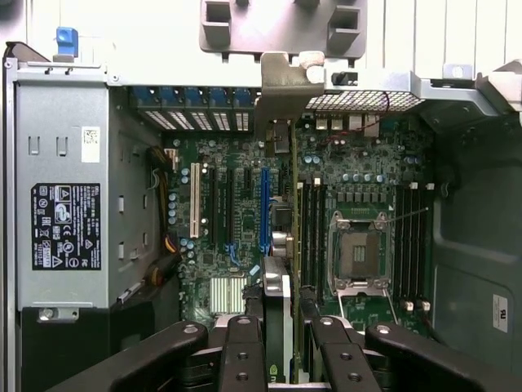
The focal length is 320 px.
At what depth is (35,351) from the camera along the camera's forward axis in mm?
234

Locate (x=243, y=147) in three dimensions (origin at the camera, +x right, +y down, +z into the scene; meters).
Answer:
(-0.020, -0.062, 0.380)

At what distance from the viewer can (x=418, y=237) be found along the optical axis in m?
0.391

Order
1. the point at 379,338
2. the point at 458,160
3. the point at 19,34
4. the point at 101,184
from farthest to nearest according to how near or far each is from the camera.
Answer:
1. the point at 19,34
2. the point at 458,160
3. the point at 101,184
4. the point at 379,338

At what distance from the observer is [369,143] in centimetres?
38.6

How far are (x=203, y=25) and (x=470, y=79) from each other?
0.892 feet

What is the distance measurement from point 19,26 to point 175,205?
29.5cm

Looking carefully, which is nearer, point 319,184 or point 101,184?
point 101,184

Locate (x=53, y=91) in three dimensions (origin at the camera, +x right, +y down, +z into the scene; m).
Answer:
(-0.150, -0.079, 0.231)

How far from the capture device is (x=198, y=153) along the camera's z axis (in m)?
0.379

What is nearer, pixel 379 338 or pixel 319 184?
pixel 379 338

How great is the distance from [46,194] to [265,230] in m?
0.224

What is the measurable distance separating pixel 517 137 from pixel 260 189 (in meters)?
0.247

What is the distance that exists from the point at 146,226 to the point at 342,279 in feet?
0.763

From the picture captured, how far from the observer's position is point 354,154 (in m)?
0.386

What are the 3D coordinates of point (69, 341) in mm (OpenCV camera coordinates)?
(-141, 104, 235)

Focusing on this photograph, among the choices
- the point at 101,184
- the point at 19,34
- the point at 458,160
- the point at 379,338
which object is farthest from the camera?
the point at 19,34

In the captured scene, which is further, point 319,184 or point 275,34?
point 275,34

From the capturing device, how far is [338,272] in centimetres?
38.7

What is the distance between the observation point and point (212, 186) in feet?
1.244

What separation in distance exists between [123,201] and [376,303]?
0.312m

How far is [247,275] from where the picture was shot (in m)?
0.383

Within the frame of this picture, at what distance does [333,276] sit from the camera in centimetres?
38.7
